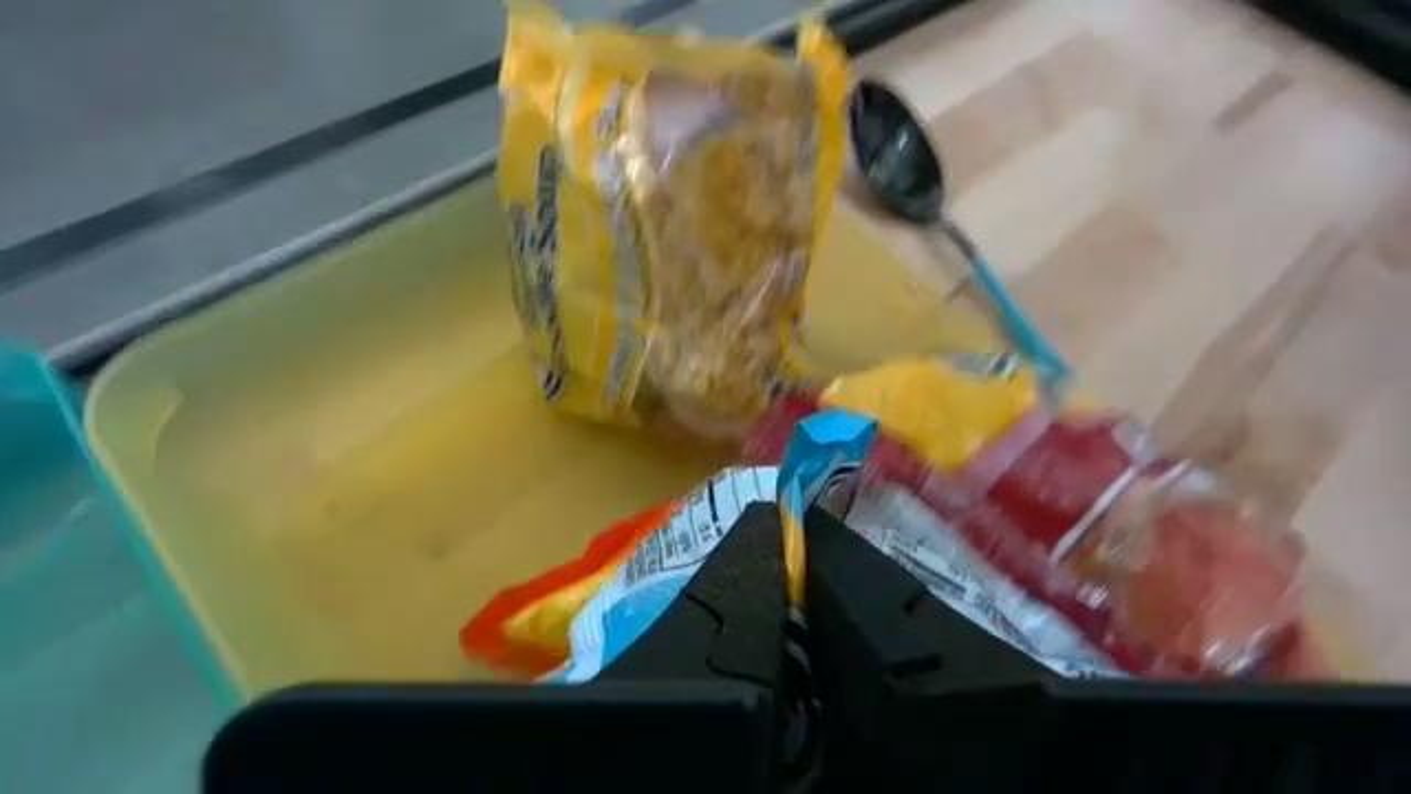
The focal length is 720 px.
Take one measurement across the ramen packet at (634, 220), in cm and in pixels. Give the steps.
Actual size ≈ 8.8 cm
Edges: (505, 213), (818, 232)
Size in pixels = √((818 - 505)² + (232 - 213)²) = 314 px
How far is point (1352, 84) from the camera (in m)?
0.43
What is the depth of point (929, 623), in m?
0.07
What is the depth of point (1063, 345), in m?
0.28
